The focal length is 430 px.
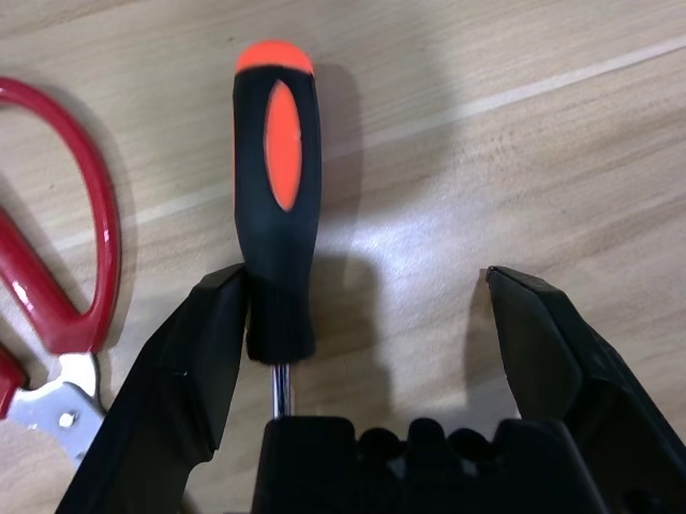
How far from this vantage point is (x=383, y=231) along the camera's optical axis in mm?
127

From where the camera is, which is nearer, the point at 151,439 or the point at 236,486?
the point at 151,439

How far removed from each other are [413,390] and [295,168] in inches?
2.83

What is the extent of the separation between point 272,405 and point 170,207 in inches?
2.58

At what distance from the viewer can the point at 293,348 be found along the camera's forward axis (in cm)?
11.3

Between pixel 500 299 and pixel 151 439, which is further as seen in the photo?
pixel 500 299

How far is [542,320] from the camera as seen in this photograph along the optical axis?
92 mm

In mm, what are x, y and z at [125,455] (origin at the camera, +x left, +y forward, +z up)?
(33, 64, -30)

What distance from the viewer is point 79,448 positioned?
0.117 metres

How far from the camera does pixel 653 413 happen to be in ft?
0.224

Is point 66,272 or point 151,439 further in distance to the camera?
point 66,272

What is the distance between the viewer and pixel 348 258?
0.415 feet

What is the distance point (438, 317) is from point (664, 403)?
7.2cm

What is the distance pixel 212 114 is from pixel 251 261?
5.0 centimetres

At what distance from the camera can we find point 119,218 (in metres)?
0.125

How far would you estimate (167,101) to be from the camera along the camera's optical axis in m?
0.128

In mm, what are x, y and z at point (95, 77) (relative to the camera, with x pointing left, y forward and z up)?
(74, 127, 54)

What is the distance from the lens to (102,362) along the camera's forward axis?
0.123m

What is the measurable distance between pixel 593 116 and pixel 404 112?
59 mm

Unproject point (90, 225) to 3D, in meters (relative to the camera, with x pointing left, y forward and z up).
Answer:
(0.074, 0.125, 0.009)
